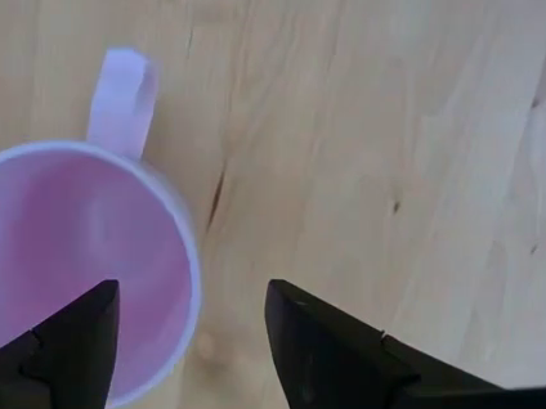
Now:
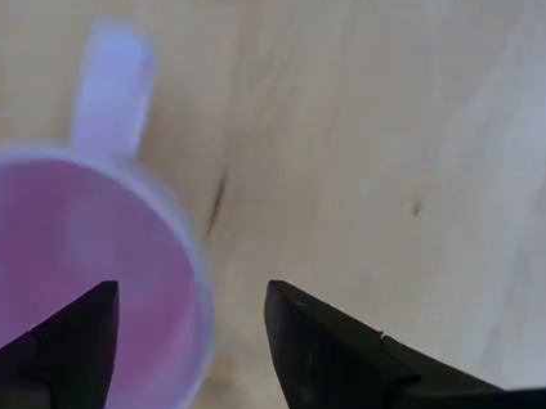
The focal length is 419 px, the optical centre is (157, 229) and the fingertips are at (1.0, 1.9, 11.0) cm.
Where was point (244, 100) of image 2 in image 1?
[238, 105]
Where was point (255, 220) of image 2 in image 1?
[251, 216]
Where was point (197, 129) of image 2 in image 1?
[197, 132]
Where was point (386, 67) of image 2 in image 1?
[366, 75]
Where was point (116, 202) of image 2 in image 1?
[125, 197]
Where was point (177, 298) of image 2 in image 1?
[178, 285]
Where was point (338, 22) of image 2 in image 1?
[321, 35]
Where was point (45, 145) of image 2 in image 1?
[64, 144]
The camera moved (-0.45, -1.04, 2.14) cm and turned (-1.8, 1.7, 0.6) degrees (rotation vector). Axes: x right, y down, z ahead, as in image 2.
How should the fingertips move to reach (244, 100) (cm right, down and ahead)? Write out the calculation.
Match in image 1: (238, 105)
Lens distortion: small
Corrected for the turn = (238, 105) rotated by (1.8, -1.7, -0.6) degrees = (225, 90)
Disparity in x = 225 - 244 = -19 px
Pixels from centre = 225 - 157 = 68 px
Depth = (focal length * move right - pixels from centre * move ahead) / disparity = (419 * (-0.45) - 68 * 2.14) / (-19) = (-188.55 - 145.52) / (-19) = -334.07 / (-19) = 17.6 cm
Right of the camera = (x - centre x) * depth / focal length = (244 - 157) * 17.6 / 419 = 3.7 cm
Down from the camera = (y - centre y) * depth / focal length = (100 - 229) * 17.6 / 419 = -5.4 cm
Offset = (right, down, depth) - fingertips = (3.7, -5.4, 17.6) - (1.0, 1.9, 11.0) = (2.7, -7.3, 6.6) cm
Between the fingers? no
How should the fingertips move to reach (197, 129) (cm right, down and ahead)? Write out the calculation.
Match in image 1: (197, 132)
Lens distortion: small, but the parallax is too slight for a reliable depth
Estimated depth: about 18.8 cm
Right of the camera = (x - centre x) * depth / focal length = (197 - 157) * 18.8 / 419 = 1.8 cm
Down from the camera = (y - centre y) * depth / focal length = (129 - 229) * 18.8 / 419 = -4.5 cm
Offset = (right, down, depth) - fingertips = (1.8, -4.5, 18.8) - (1.0, 1.9, 11.0) = (0.8, -6.4, 7.8) cm
Between the fingers? no
